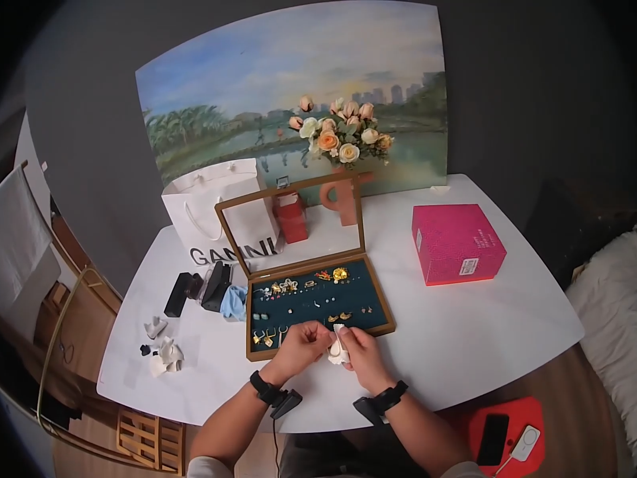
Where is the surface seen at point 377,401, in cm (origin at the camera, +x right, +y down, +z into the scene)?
(10.1, 29.6, 36.2)

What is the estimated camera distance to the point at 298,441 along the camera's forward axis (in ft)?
1.717

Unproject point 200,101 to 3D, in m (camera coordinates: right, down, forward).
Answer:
(-0.458, -0.516, 0.732)

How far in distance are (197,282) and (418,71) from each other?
1084 millimetres

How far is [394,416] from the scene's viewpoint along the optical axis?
1.127ft

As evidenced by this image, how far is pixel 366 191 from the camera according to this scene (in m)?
0.978

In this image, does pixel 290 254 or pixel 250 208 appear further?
pixel 290 254

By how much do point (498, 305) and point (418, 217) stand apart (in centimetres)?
34.8

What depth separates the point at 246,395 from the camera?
348 mm

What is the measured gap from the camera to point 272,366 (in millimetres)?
383

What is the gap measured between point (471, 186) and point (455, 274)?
22.62 inches

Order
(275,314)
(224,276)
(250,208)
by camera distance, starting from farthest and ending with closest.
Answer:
(224,276), (250,208), (275,314)

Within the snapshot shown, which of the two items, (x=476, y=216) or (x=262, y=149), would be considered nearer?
(x=476, y=216)

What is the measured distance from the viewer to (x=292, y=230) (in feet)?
2.743

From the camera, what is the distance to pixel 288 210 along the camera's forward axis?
81.2 cm

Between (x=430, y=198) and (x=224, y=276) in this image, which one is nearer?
(x=224, y=276)

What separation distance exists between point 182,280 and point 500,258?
98.6 centimetres

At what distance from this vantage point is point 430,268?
555 millimetres

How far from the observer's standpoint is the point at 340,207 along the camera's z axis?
830 mm

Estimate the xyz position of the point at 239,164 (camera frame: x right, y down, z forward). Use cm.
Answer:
(-25.2, -23.5, 72.0)

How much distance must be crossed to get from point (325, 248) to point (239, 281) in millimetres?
291

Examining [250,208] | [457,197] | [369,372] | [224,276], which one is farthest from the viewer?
[457,197]

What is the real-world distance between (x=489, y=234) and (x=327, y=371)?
0.551 metres
